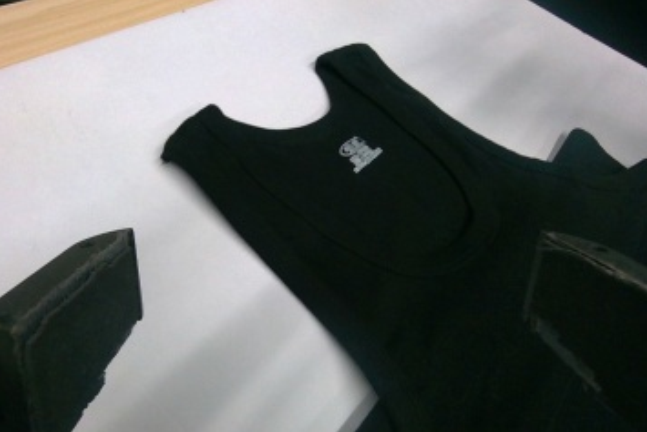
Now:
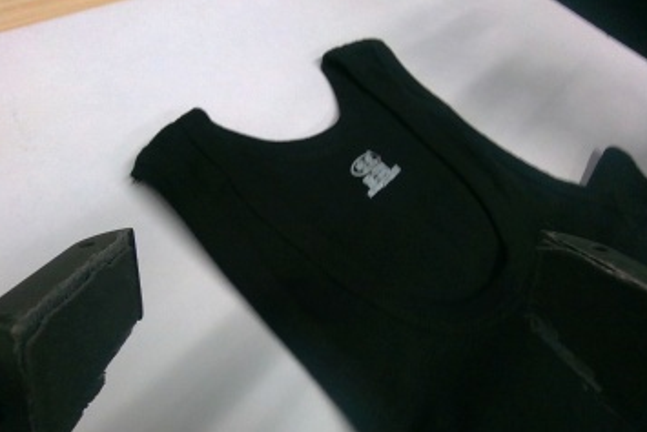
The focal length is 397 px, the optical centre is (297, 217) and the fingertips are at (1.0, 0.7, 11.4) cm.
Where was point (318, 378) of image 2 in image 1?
[318, 317]
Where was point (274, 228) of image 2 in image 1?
[276, 197]
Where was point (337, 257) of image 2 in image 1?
[327, 219]
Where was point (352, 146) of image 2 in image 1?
[341, 133]
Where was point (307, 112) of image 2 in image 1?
[303, 105]
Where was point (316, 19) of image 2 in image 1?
[312, 29]
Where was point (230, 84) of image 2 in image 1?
[239, 85]
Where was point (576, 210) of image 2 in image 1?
[538, 182]
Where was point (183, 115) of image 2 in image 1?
[201, 110]
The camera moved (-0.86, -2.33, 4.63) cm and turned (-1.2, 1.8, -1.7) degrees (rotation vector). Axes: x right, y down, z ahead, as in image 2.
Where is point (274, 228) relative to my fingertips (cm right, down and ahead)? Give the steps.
Same point in image 1: (276, 197)
Lens distortion: small
With the camera's turn undone = (276, 197) rotated by (1.2, -1.8, 1.7) degrees = (264, 188)
Parallax in y = 188 - 228 = -40 px
Pixels from centre = 188 - 217 = -29 px
Depth = (focal length · move down - pixels from centre · move ahead) / parallax = (397 · (-2.33) - (-29) · 4.63) / (-40) = (-925.01 - (-134.27)) / (-40) = -790.74 / (-40) = 19.8 cm
Right of the camera = (x - centre x) · depth / focal length = (274 - 297) · 19.8 / 397 = -1.1 cm
Down from the camera = (y - centre y) · depth / focal length = (228 - 217) · 19.8 / 397 = 0.5 cm
From the fingertips = (right, down, depth) - fingertips = (-1.1, 0.5, 19.8) - (1.0, 0.7, 11.4) = (-2.1, -0.2, 8.4) cm
Is that point where the fingertips would close? no
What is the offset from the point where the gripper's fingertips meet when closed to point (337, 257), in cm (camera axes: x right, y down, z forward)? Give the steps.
Same point in image 1: (327, 219)
Lens distortion: small
With the camera's turn undone = (327, 219) rotated by (1.2, -1.8, 1.7) degrees = (315, 211)
Parallax in y = 211 - 257 = -46 px
Pixels from centre = 211 - 217 = -6 px
Depth = (focal length · move down - pixels from centre · move ahead) / parallax = (397 · (-2.33) - (-6) · 4.63) / (-46) = (-925.01 - (-27.78)) / (-46) = -897.23 / (-46) = 19.5 cm
Right of the camera = (x - centre x) · depth / focal length = (337 - 297) · 19.5 / 397 = 2.0 cm
Down from the camera = (y - centre y) · depth / focal length = (257 - 217) · 19.5 / 397 = 2.0 cm
From the fingertips = (right, down, depth) - fingertips = (2.0, 2.0, 19.5) - (1.0, 0.7, 11.4) = (1.0, 1.3, 8.1) cm
Is that point where the fingertips would close? no
